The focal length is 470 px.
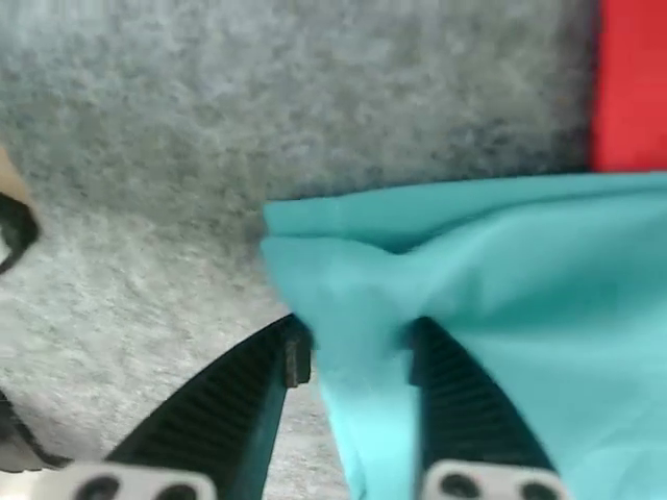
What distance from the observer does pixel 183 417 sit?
90mm

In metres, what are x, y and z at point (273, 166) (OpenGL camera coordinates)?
(-0.014, 0.017, -0.094)

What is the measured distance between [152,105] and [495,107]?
6.2 centimetres

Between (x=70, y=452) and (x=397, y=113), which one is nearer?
(x=397, y=113)

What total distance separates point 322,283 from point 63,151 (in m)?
0.062

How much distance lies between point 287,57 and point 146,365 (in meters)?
0.115

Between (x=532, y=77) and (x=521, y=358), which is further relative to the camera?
(x=521, y=358)

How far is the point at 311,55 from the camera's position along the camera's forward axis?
0.078 metres

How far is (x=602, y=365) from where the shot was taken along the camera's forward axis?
0.109 m

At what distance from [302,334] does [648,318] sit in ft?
0.250

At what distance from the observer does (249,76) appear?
82 mm

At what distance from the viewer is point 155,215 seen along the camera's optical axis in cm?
10.8

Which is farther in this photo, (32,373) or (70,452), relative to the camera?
(70,452)

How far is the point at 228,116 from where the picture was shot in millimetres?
88

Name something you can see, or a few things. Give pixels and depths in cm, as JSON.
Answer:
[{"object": "teal shirt", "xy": [521, 293], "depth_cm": 10.0}]

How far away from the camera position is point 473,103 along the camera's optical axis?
7.9 centimetres

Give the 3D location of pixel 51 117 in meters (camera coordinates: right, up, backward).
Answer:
(-0.059, 0.027, -0.094)

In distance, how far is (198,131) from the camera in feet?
0.300
